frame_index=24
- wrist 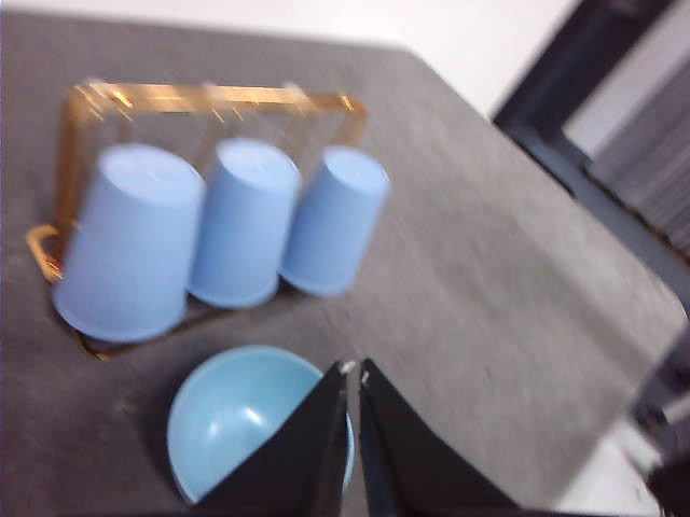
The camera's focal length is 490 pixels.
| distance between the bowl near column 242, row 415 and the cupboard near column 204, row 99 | 22.4 cm |
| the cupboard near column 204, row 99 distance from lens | 33.1 cm |
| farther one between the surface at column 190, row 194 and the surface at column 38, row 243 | the surface at column 38, row 243 |
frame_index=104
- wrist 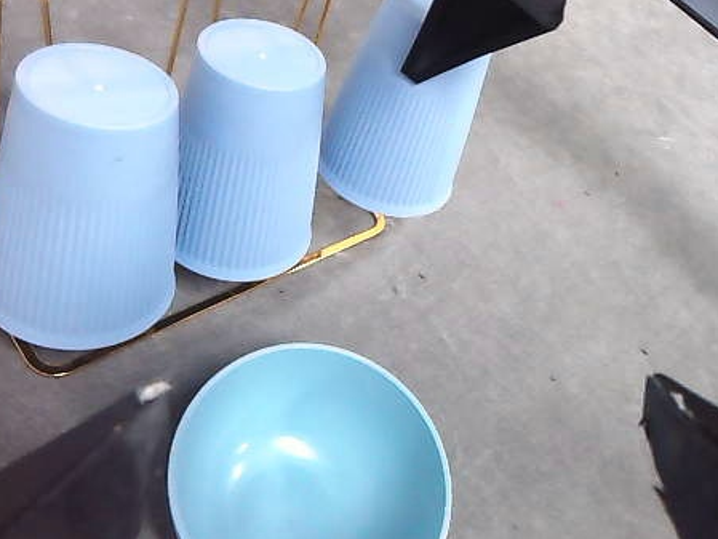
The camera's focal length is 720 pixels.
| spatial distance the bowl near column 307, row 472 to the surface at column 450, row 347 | 13.0 cm |
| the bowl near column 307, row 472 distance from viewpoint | 35.8 cm |
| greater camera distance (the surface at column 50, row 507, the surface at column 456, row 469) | the surface at column 456, row 469 |
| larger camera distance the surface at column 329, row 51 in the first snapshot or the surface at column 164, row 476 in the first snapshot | the surface at column 329, row 51 in the first snapshot |
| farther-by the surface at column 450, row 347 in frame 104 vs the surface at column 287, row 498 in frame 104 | 9.8 cm |
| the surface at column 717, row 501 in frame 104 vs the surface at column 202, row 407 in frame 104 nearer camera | the surface at column 717, row 501 in frame 104 |
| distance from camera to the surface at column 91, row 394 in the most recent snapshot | 36.5 cm |
